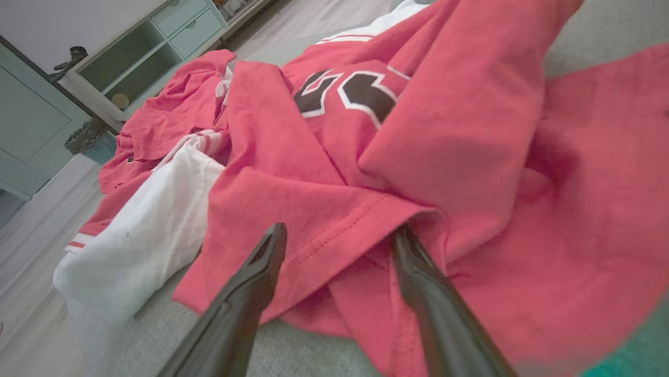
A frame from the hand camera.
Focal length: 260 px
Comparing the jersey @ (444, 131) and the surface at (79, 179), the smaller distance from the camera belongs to the jersey @ (444, 131).
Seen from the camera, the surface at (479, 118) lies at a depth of 2.9 inches.
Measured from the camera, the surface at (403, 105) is 3.3 inches away.
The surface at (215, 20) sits 71.5 inches from the camera.
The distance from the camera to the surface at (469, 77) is 2.9 inches.
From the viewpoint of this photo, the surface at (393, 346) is 3.2 inches away.
